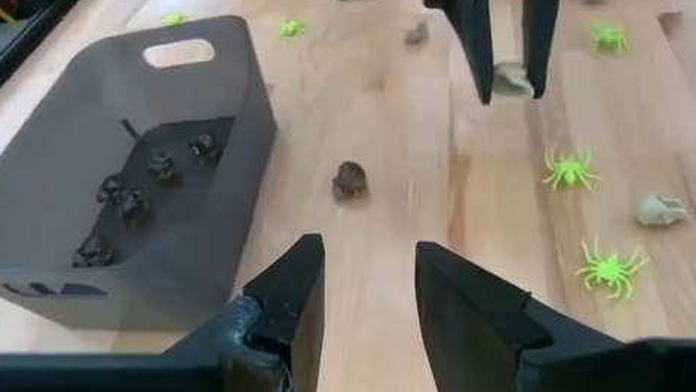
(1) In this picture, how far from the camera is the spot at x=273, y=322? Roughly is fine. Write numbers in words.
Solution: Sixty-six millimetres.
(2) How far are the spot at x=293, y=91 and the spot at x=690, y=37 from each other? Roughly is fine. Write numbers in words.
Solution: Two hundred seventy-seven millimetres.
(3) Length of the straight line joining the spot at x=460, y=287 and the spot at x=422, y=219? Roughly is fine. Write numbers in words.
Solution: Two hundred three millimetres.
